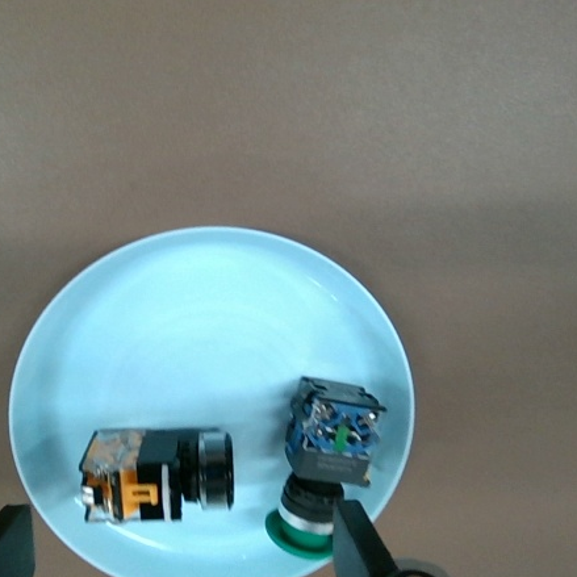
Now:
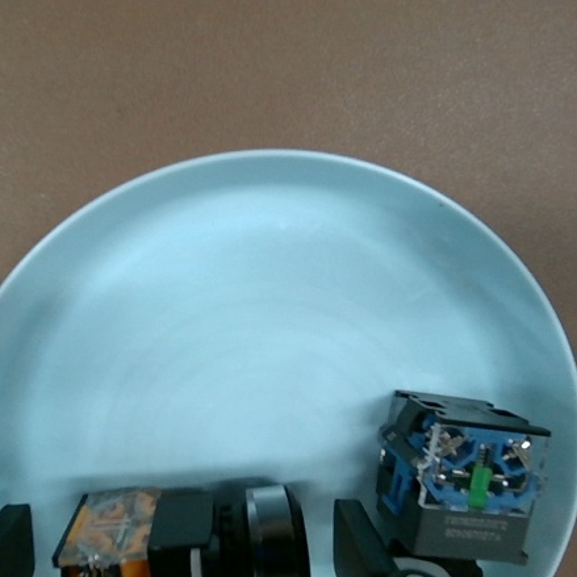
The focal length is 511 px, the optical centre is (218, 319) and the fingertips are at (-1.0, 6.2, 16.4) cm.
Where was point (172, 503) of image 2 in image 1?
[152, 439]
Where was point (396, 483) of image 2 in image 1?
[294, 434]
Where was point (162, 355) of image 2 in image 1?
[150, 344]
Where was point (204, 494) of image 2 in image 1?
[172, 436]
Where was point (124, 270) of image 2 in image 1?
[129, 288]
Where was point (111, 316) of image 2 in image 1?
[119, 317]
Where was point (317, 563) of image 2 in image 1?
[244, 484]
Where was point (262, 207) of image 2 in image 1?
[222, 255]
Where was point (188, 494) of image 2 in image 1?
[162, 435]
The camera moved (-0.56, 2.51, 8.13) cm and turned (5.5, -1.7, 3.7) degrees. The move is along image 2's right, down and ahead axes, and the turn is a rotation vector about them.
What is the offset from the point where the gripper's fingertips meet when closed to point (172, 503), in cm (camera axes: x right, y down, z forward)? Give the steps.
Match in image 1: (152, 439)
Lens distortion: small
Corrected for the turn = (152, 439) rotated by (-5.5, 1.7, -3.7) degrees = (175, 495)
Disparity in y = 495 - 503 = -8 px, too small to triangulate
Depth ~ 15.0 cm
Right of the camera = (x - centre x) * depth / focal length = (172 - 218) * 15.0 / 511 = -1.4 cm
Down from the camera = (y - centre y) * depth / focal length = (503 - 319) * 15.0 / 511 = 5.4 cm
Offset = (right, down, depth) - fingertips = (-1.4, 5.4, 15.0) - (-1.0, 6.2, 16.4) = (-0.4, -0.8, -1.4) cm
If I closed now, would that point be between the fingertips? yes
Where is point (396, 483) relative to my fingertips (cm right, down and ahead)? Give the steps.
Match in image 1: (294, 434)
Lens distortion: small
Corrected for the turn = (294, 434) rotated by (-5.5, 1.7, -3.7) degrees = (321, 482)
Disparity in x = 321 - 396 = -75 px
Pixels from centre = 321 - 218 = 103 px
Depth = (focal length * move right - pixels from centre * move ahead) / disparity = (511 * (-0.56) - 103 * 8.13) / (-75) = (-286.16 - 837.39) / (-75) = -1123.55 / (-75) = 15.0 cm
Right of the camera = (x - centre x) * depth / focal length = (396 - 218) * 15.0 / 511 = 5.2 cm
Down from the camera = (y - centre y) * depth / focal length = (483 - 319) * 15.0 / 511 = 4.8 cm
Offset = (right, down, depth) - fingertips = (5.2, 4.8, 15.0) - (-1.0, 6.2, 16.4) = (6.2, -1.4, -1.4) cm
If I closed now, would that point be between the fingertips? no
